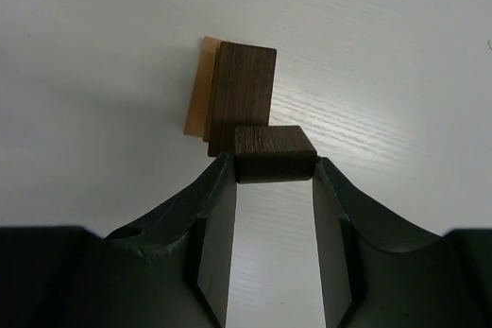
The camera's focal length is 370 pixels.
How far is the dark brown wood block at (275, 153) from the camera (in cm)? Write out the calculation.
Actual size ≈ 3.0 cm
Edges: (236, 154), (316, 152)
Apparent size = sqrt((316 - 236)^2 + (154 - 152)^2) = 80 px
Depth = focal length * actual size / apparent size = 370 * 3.0 / 80 = 13.9 cm
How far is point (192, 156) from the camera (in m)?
0.285
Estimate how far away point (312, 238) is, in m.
0.302
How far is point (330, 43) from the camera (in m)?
0.302
